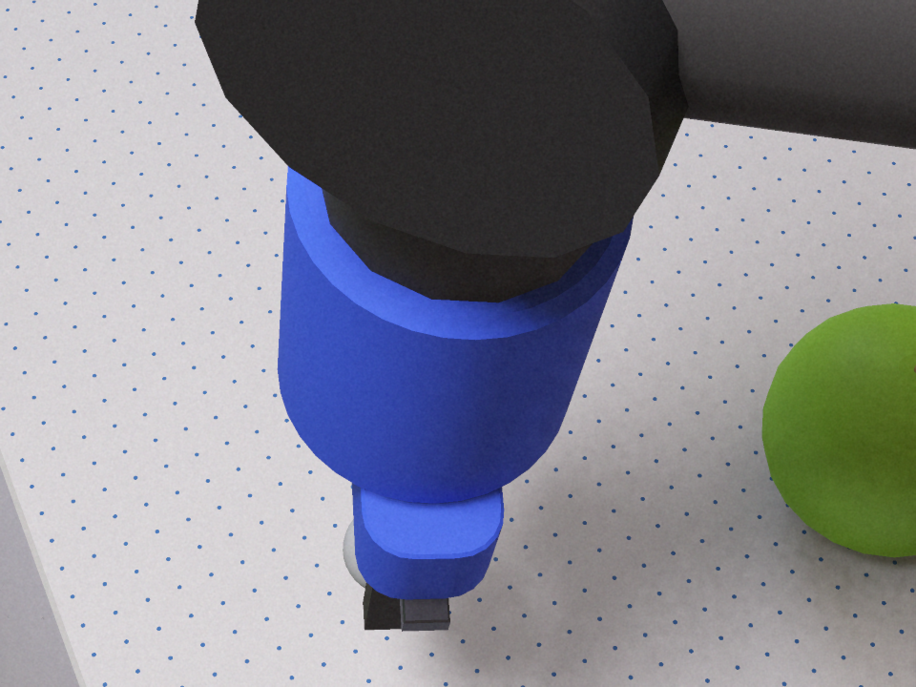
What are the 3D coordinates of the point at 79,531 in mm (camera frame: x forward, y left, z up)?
(595, 126, -63)

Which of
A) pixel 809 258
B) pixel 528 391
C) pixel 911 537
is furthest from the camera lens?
pixel 809 258

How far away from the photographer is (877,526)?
21.68 inches

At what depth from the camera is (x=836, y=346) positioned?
1.830 ft

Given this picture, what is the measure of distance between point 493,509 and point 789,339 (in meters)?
0.282

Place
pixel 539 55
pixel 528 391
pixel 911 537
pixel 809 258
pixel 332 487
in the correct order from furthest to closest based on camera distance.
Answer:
pixel 809 258, pixel 332 487, pixel 911 537, pixel 528 391, pixel 539 55

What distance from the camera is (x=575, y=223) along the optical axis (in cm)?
26.1

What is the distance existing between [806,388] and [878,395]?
2.3cm

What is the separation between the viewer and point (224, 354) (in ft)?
2.075

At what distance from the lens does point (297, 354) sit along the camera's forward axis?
0.358 m

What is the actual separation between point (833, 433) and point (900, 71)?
32.9 centimetres

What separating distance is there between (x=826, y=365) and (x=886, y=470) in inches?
1.49

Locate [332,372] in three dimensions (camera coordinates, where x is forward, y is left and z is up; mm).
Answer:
(346, 24, -6)

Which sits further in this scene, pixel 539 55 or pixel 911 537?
pixel 911 537

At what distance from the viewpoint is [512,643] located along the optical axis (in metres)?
0.577

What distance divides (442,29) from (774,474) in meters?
0.363

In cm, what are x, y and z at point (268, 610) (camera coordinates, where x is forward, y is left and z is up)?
(58.2, 6.2, -8.7)

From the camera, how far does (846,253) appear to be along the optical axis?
660 mm

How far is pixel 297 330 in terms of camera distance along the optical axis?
1.150ft

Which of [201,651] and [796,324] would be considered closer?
[201,651]

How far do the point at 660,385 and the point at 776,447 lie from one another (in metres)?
0.072

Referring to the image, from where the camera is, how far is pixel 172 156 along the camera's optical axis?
67.8 cm
